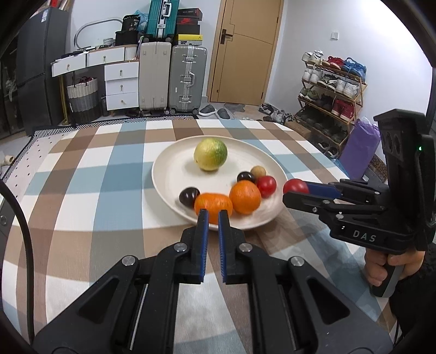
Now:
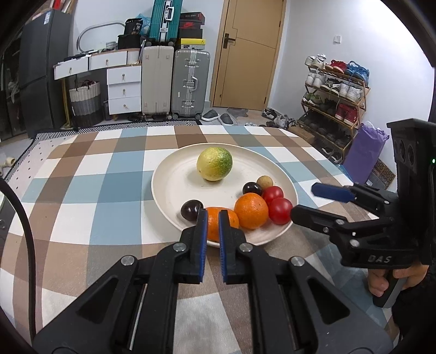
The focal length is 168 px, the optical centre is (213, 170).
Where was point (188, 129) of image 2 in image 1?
[186, 123]
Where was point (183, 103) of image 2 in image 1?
[180, 98]
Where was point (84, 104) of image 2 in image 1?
[82, 101]
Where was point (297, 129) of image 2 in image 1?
[294, 124]
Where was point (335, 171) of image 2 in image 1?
[328, 164]
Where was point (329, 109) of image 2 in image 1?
[325, 105]
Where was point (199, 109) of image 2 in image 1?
[196, 104]
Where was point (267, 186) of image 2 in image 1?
[260, 176]
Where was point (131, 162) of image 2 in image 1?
[131, 154]
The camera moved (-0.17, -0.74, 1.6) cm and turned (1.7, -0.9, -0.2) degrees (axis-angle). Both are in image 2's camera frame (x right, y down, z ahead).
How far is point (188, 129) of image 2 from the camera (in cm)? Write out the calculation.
In image 1: (186, 123)
Lens distortion: small
Corrected for the turn = (186, 123) rotated by (-1.7, 0.9, 0.2) degrees = (189, 128)
Shift in x = 189 - 188 = 1 px, too small to triangulate
Estimated depth ≈ 40.0 cm
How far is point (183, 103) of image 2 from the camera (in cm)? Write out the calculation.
In image 1: (180, 98)
Lens distortion: too large to triangulate
Estimated depth ≈ 156.1 cm
